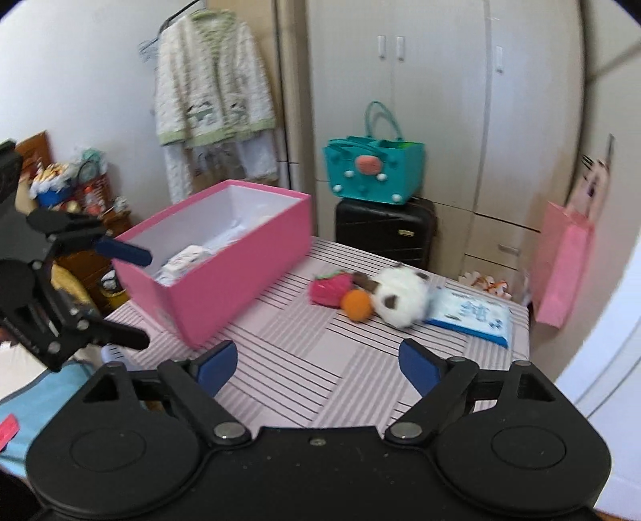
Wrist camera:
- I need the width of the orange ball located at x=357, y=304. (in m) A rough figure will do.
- 0.04 m
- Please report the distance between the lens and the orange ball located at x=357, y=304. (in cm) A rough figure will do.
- 39 cm
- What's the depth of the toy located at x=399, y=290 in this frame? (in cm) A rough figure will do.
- 36 cm
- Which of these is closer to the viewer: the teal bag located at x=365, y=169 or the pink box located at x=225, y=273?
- The pink box
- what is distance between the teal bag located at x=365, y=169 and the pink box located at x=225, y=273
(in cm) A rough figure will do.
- 73 cm
